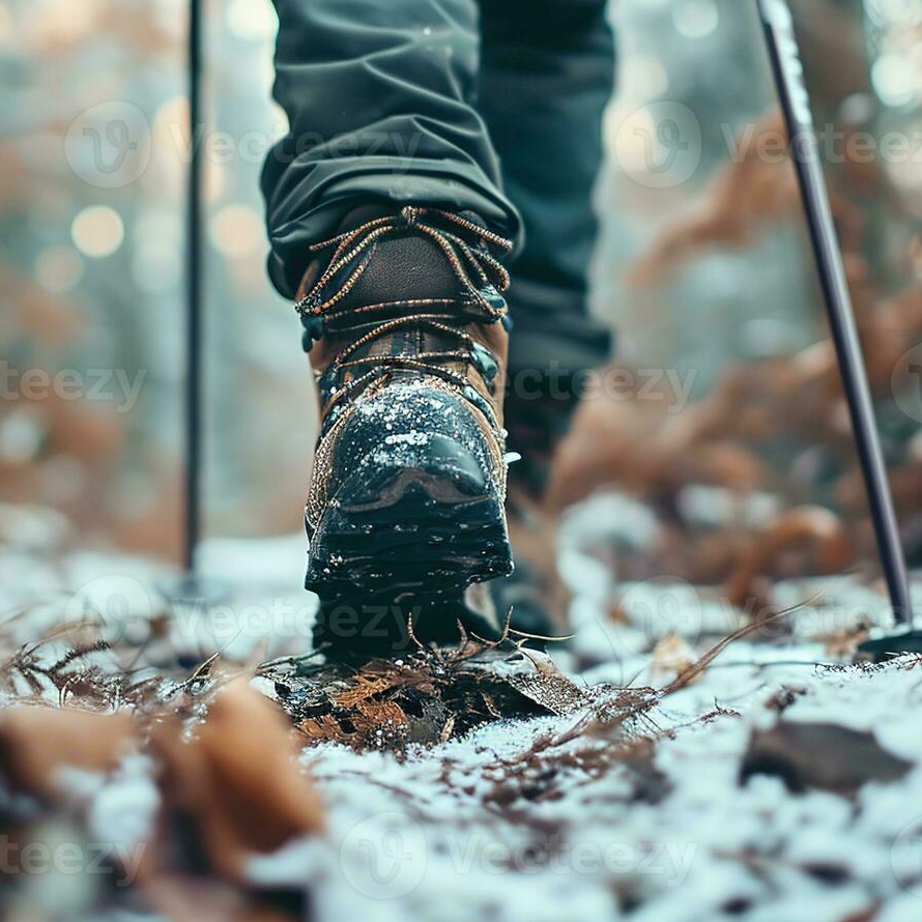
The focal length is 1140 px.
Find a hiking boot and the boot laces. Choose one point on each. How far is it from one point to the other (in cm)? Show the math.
Hiking boot: pixel (404, 428), depth ≈ 55.4 cm
Boot laces: pixel (407, 312), depth ≈ 60.3 cm
Offset in the image plane ≈ 6.1 cm
Depth offset = 60.3 - 55.4 = 4.9 cm
Distance = √(offset in the image plane² + depth offset²) = √(6.1² + 4.9²) = 7.8 cm
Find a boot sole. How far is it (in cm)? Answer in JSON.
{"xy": [409, 532], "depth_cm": 56.1}
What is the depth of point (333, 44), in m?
0.642
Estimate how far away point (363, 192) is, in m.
0.594
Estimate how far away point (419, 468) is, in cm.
53.7
